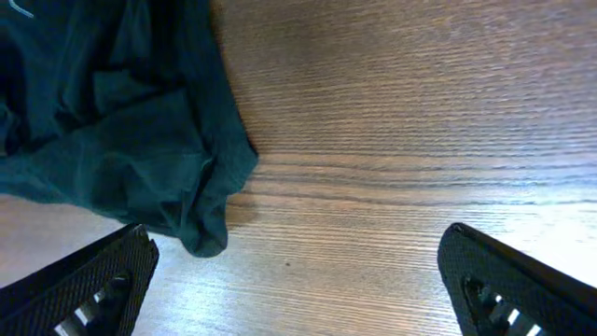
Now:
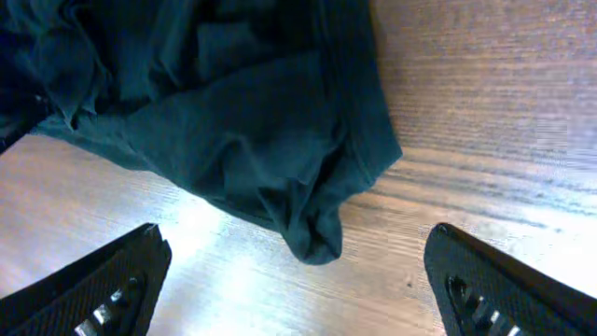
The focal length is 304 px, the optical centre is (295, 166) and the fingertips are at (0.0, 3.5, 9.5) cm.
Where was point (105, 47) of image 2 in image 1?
[13, 94]
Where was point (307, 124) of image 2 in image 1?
[182, 143]
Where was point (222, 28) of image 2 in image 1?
[111, 74]
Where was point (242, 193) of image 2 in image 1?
[144, 208]
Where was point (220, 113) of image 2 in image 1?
[111, 141]
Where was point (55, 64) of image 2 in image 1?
out of view
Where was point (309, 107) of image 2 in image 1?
[182, 130]
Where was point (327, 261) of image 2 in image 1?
[216, 253]
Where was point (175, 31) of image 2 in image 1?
[74, 76]
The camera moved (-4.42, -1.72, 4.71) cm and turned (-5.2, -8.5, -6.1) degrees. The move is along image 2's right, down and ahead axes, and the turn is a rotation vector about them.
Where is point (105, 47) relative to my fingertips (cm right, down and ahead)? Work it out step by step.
In image 1: (13, 94)
Lens distortion: small, but there's too little parallax to triangulate reliably
Estimated depth ≈ 21.9 cm
Right of the camera ≈ -13.9 cm
Down from the camera ≈ -8.7 cm
From the fingertips = (right, down, depth) - fingertips = (-13.9, -8.7, 21.9) - (0.0, 3.5, 9.5) = (-13.9, -12.2, 12.4) cm
If I closed now, would that point be between the fingertips? no
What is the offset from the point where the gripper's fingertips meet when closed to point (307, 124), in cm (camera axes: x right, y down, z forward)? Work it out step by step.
In image 1: (182, 143)
Lens distortion: small
Without the rotation = (182, 143) rotated by (5.2, 8.5, 6.1) degrees = (234, 107)
Parallax in x = 234 - 307 = -73 px
Pixels from centre = 234 - 295 = -61 px
Depth = (focal length * move right - pixels from centre * move ahead) / parallax = (304 * (-4.42) - (-61) * 4.71) / (-73) = (-1343.68 - (-287.31)) / (-73) = -1056.37 / (-73) = 14.5 cm
Right of the camera = (x - centre x) * depth / focal length = (307 - 295) * 14.5 / 304 = 0.6 cm
Down from the camera = (y - centre y) * depth / focal length = (124 - 166) * 14.5 / 304 = -2.0 cm
From the fingertips = (right, down, depth) - fingertips = (0.6, -2.0, 14.5) - (0.0, 3.5, 9.5) = (0.6, -5.5, 5.0) cm
If I closed now, would that point be between the fingertips? no
